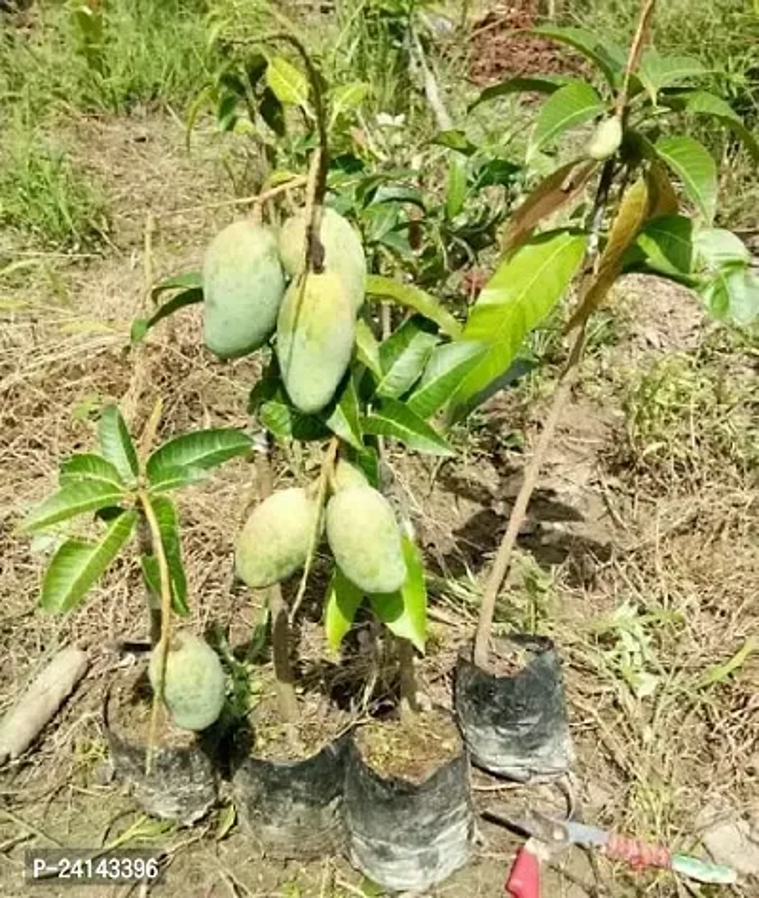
Depth ordering question: the unripe mango at [315, 338] in front of pixel [412, 336] relative to the camera?
(1) No (2) Yes
2
depth from camera for the twig at [317, 524]
(1) 328 cm (2) 688 cm (3) 156 cm
3
What's the depth of the plant stem at [166, 619] in this frame?
(1) 159 cm (2) 530 cm (3) 968 cm (4) 290 cm
1
distance from camera to the green leaf at [518, 302]?
(1) 170 cm (2) 40 cm (3) 82 cm (4) 351 cm
1
